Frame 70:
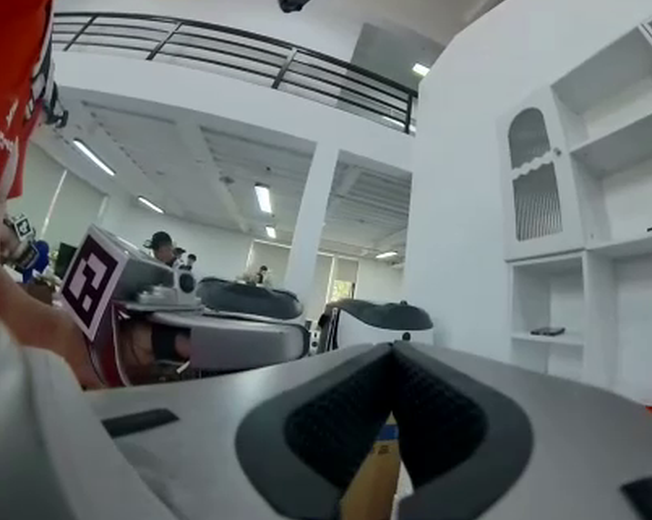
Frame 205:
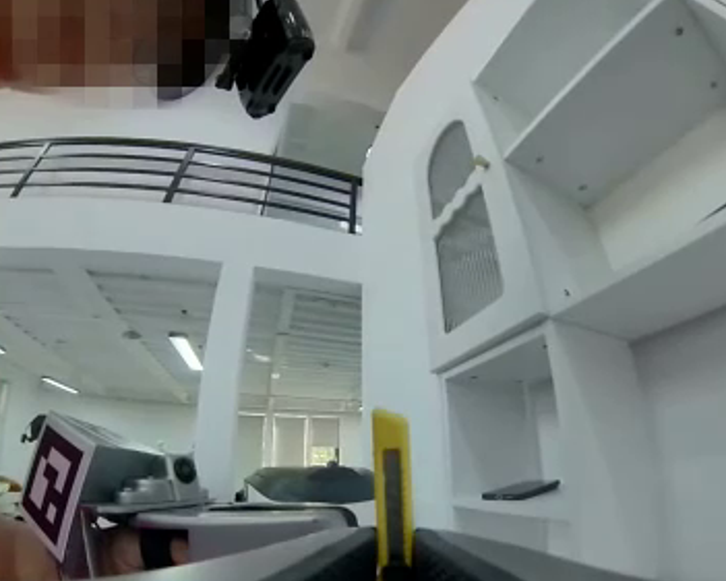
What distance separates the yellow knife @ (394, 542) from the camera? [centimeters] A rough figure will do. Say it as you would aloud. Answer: Eight centimetres.
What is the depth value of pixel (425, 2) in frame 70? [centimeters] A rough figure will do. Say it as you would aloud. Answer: Two hundred twenty-eight centimetres.
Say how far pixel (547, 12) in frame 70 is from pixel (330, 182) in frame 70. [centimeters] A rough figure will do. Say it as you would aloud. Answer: One hundred ninety-eight centimetres.
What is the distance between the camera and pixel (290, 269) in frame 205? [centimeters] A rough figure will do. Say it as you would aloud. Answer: Two hundred thirteen centimetres.
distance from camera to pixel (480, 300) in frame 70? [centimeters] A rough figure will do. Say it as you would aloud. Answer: One hundred nine centimetres.
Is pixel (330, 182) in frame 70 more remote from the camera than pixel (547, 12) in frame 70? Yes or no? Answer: Yes.
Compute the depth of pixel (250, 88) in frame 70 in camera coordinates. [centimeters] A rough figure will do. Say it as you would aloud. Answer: One hundred ninety-eight centimetres.
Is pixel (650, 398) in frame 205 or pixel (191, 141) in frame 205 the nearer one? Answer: Pixel (650, 398) in frame 205.
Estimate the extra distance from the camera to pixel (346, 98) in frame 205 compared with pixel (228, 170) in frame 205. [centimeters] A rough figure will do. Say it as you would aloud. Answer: Ninety-one centimetres.
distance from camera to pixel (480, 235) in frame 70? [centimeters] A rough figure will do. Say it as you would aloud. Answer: One hundred fourteen centimetres.
